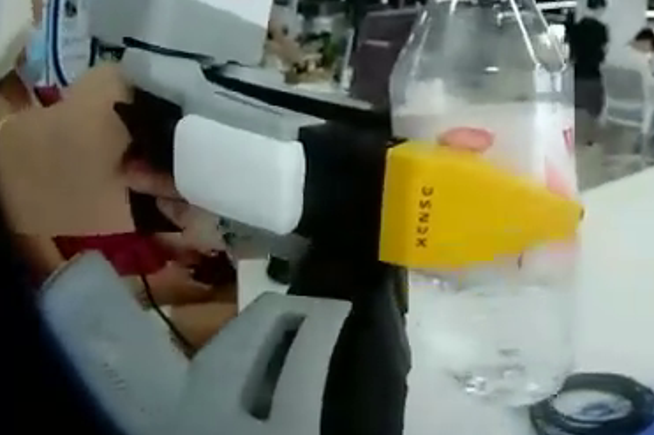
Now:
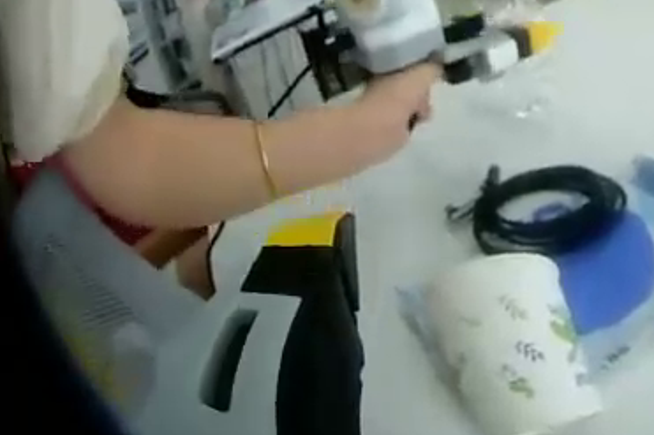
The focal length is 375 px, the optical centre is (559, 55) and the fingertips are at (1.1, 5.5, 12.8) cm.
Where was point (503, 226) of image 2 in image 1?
[559, 419]
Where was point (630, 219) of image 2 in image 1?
out of view
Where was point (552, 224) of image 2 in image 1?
[598, 420]
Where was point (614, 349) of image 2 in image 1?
out of view
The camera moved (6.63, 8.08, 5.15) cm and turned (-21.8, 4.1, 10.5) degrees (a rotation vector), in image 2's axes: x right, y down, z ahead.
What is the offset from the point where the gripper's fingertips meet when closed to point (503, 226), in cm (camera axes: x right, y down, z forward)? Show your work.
Match in image 1: (559, 419)
Lens distortion: too large to triangulate
Depth ≈ 23.3 cm
Right of the camera ≈ -3.8 cm
Down from the camera ≈ 11.6 cm
From the fingertips = (right, down, depth) - fingertips = (-3.8, 11.6, 23.3) - (1.1, 5.5, 12.8) = (-4.9, 6.1, 10.5) cm
Between the fingers? no
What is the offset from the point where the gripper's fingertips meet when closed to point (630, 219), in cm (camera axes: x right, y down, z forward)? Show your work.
Match in image 1: out of view, so can't triangulate
Depth ≈ 23.8 cm
Right of the camera ≈ 4.9 cm
Down from the camera ≈ 11.3 cm
From the fingertips = (right, down, depth) - fingertips = (4.9, 11.3, 23.8) - (1.1, 5.5, 12.8) = (3.8, 5.8, 11.0) cm
Between the fingers? no
